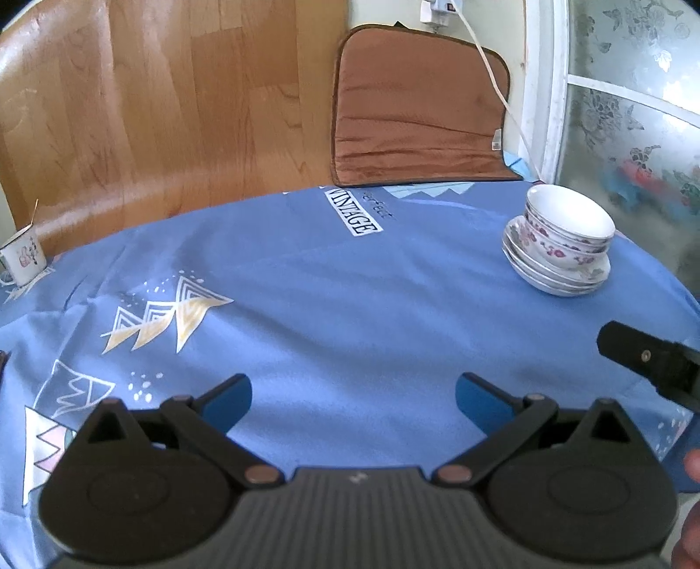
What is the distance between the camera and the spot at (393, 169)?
around 55.4 cm
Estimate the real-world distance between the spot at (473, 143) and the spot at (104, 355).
around 70.3 cm
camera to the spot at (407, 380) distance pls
around 20.6 cm
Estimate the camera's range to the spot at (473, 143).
around 59.2 cm
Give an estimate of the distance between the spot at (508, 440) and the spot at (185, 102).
around 60.5 cm
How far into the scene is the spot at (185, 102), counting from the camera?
around 42.0 cm
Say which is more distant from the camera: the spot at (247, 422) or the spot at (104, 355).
the spot at (104, 355)
